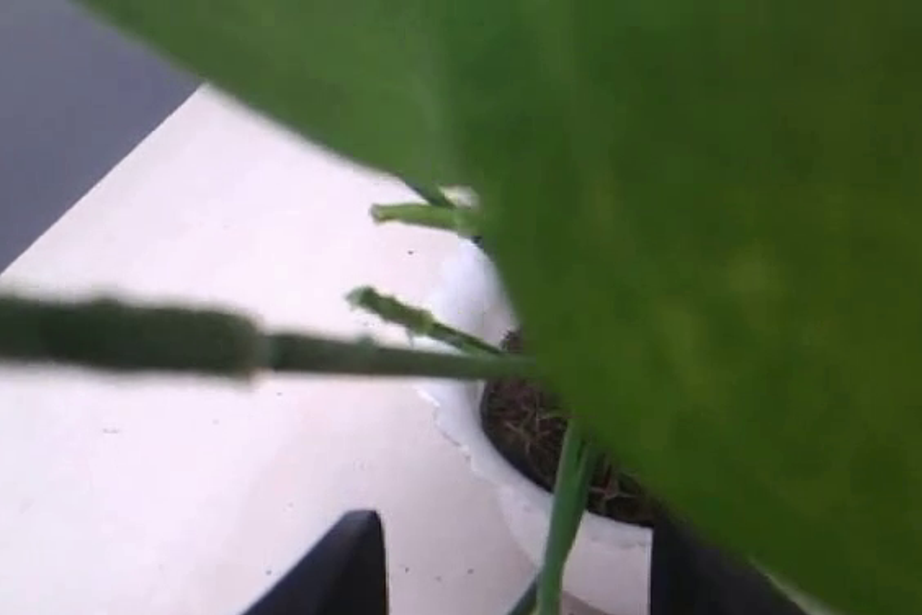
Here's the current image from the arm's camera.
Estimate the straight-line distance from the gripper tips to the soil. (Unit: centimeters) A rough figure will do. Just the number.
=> 9
